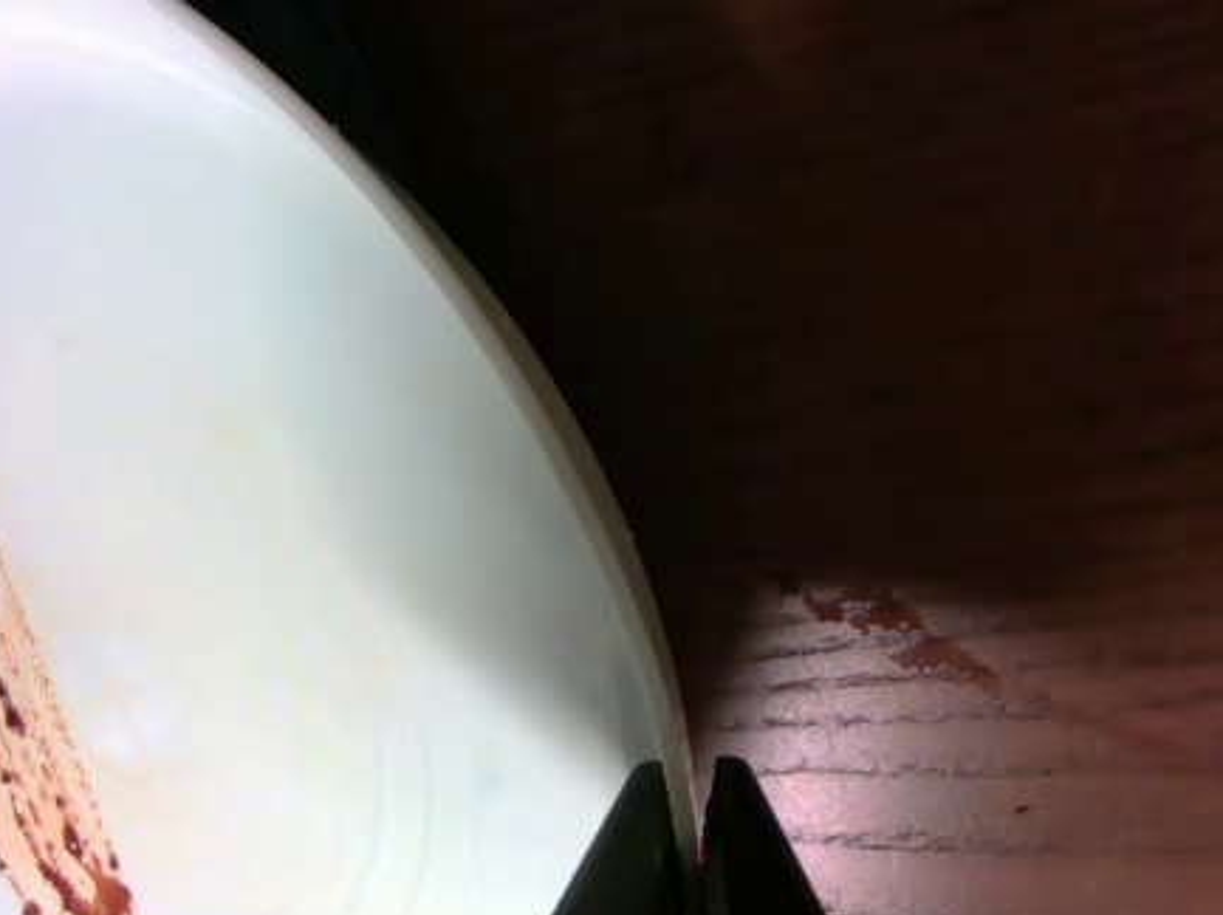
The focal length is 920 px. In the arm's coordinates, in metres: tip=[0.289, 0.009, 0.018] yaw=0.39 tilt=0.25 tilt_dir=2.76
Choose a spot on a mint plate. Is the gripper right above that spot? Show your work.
Mint plate: at (210, 509)
Spot straight below the gripper: (711, 740)
Error right in the image ≈ -0.061 m
Error up in the image ≈ 0.028 m
Image right, in the arm's axes = (cos(yaw), sin(yaw)) = (cos(0.39), sin(0.39)) = (0.925, 0.380)
Image up, in the arm's axes = (-sin(yaw), cos(yaw)) = (-0.380, 0.925)
Move = error right · image right + error up · image up = -0.061 · (0.925, 0.380) + 0.028 · (-0.380, 0.925) = (-0.067, 0.003) m
Goal = tip + move = (0.289, 0.009) + (-0.067, 0.003) = (0.222, 0.012) m
Distance to move = √((-0.067)² + 0.003²) = 0.067 m
Lined up (within 0.02 m)? 0.067 ≥ 0.02, so no
